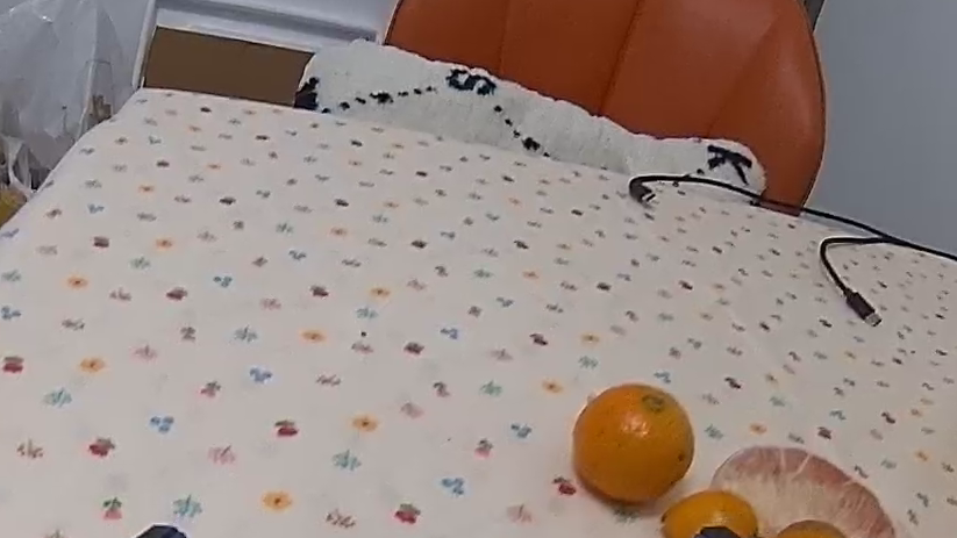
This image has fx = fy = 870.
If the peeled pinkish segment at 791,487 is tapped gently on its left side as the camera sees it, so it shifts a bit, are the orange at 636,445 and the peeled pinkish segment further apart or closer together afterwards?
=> further apart
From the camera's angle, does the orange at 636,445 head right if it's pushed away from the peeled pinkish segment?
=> no
